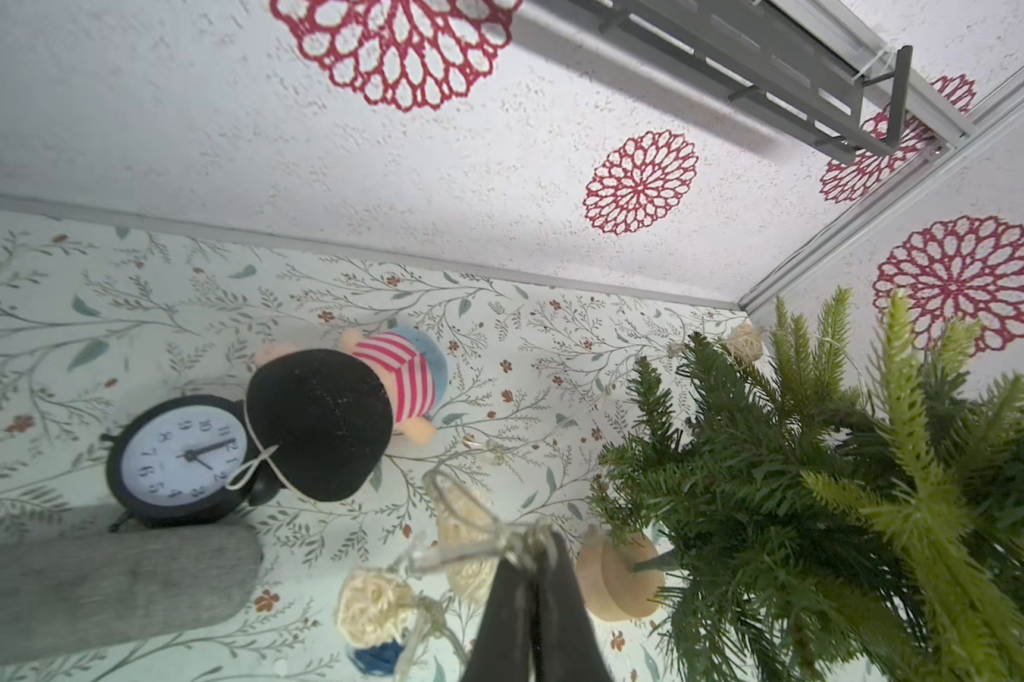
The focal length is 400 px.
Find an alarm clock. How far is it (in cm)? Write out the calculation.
Pixel: (176, 456)
Edge pixels: (162, 403), (208, 522)
Size in the image = √((208 − 162)² + (522 − 403)²) = 128 px
True size ≈ 9.2 cm
Distance from the camera = focal length × true size ÷ size in the image = 400 × 9.2 ÷ 128 = 28.7 cm
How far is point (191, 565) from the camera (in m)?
0.268
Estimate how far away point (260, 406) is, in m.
0.304
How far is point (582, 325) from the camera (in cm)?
59.8
